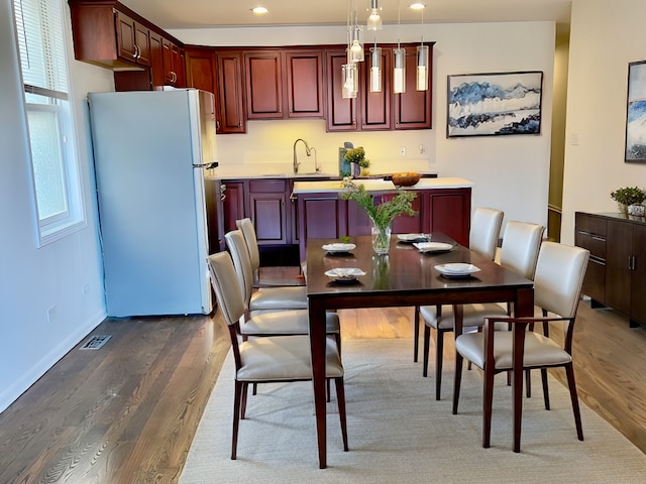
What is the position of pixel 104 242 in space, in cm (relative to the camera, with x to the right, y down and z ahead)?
(-176, 0, 452)

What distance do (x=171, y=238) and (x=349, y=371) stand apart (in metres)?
1.95

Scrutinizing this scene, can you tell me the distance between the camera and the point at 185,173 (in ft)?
14.6

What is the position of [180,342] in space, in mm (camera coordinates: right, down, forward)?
(-1024, 720, 4031)

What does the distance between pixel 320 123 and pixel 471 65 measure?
195 centimetres

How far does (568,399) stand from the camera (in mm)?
2947

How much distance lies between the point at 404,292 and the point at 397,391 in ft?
3.12

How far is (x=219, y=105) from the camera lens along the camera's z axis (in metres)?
6.67

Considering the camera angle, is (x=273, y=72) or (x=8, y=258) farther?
(x=273, y=72)

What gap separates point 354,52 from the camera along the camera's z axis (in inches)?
134

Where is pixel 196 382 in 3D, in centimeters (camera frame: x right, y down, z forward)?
(-75, 83, 333)

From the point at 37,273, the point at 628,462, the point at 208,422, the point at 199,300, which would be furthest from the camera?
the point at 199,300

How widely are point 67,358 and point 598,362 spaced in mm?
3414

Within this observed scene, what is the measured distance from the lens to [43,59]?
383 centimetres

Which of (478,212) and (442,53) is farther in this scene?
(442,53)

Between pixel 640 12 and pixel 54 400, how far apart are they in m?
4.93

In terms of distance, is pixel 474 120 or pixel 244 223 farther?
pixel 474 120

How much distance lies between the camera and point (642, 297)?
384cm

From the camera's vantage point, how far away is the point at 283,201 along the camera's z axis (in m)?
6.48

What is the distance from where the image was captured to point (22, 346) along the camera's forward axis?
3307 mm

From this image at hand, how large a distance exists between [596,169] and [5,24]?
473 centimetres

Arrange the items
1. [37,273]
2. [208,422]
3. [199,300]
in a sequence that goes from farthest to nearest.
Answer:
[199,300], [37,273], [208,422]

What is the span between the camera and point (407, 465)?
2.39m
